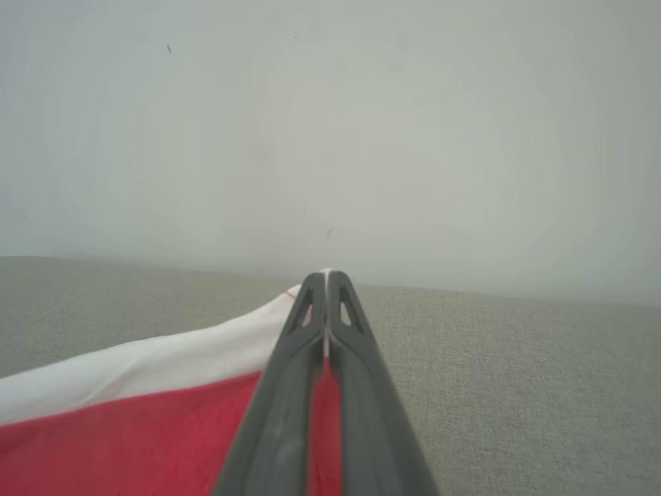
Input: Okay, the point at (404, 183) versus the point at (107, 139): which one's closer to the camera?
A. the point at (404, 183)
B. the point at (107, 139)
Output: A
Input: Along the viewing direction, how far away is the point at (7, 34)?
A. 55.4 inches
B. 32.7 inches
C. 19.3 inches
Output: C
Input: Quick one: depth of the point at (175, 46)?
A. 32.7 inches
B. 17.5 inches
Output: B
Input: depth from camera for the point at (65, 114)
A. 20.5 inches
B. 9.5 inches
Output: A
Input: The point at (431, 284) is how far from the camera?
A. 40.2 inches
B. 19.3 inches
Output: B
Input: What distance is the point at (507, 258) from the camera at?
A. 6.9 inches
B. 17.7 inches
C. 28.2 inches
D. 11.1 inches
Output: B
